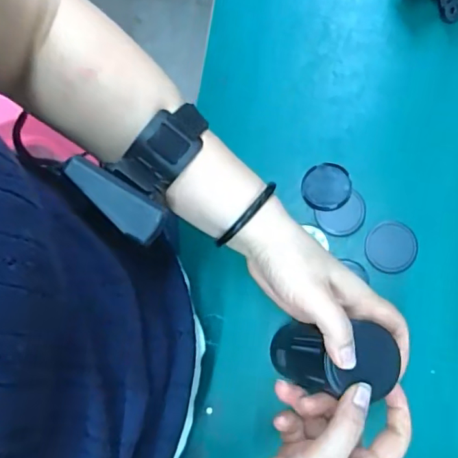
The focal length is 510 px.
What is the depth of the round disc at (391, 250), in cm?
51.5
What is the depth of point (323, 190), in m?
0.52
